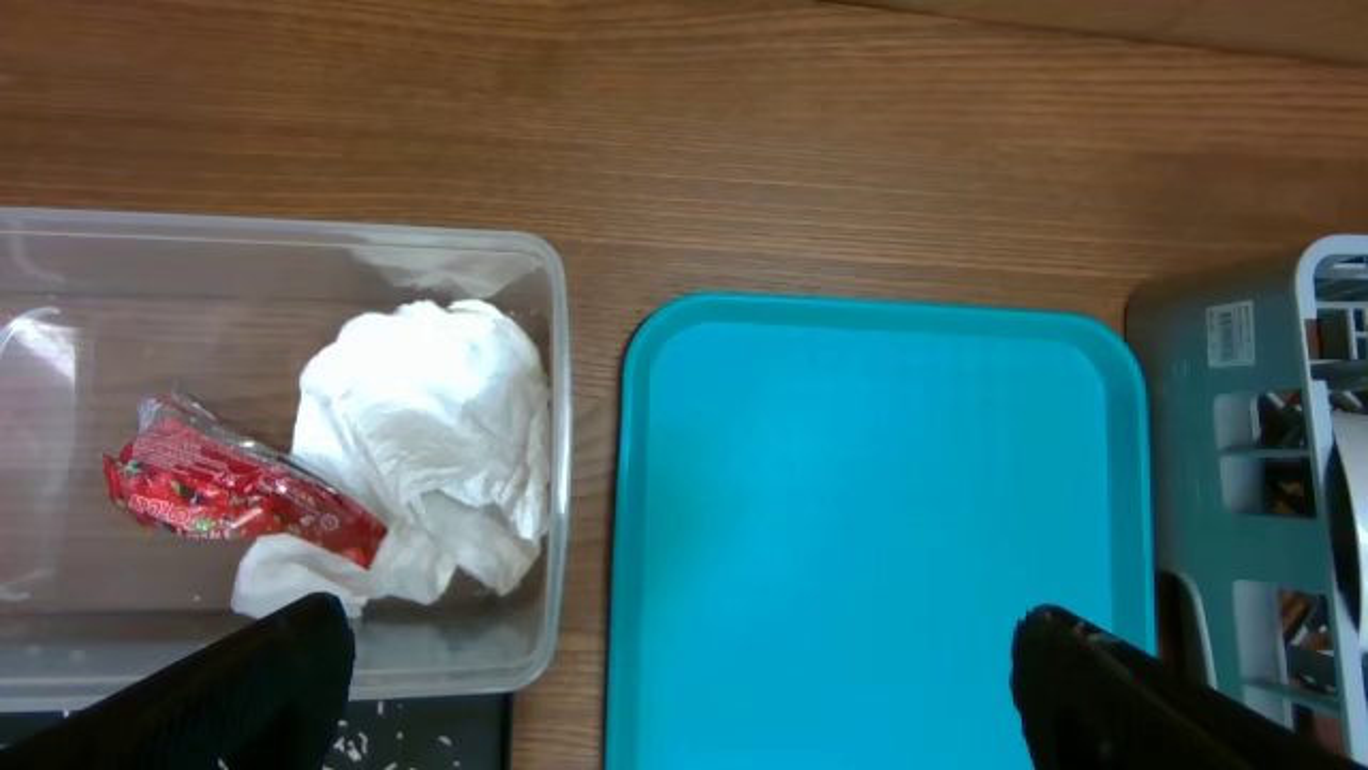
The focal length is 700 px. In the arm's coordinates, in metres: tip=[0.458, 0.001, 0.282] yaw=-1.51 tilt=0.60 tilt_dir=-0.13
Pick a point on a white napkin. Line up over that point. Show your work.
White napkin: at (424, 396)
Spot straight below the gripper: (618, 520)
Gap right in the picture ≈ -0.098 m
Gap up in the picture ≈ 0.061 m
Picture right, in the arm's axes = (cos(yaw), sin(yaw)) = (cos(-1.51), sin(-1.51)) = (0.061, -0.998)
Picture up, in the arm's axes = (-sin(yaw), cos(yaw)) = (0.998, 0.061)
Move = gap right × picture right + gap up × picture up = -0.098 × (0.061, -0.998) + 0.061 × (0.998, 0.061) = (0.055, 0.102) m
Target = tip + move = (0.458, 0.001) + (0.055, 0.102) = (0.513, 0.103) m
Length of the move = √(0.055² + 0.102²) = 0.116 m
Lined up before the move (within 0.02 m)? 0.116 ≥ 0.02, so no
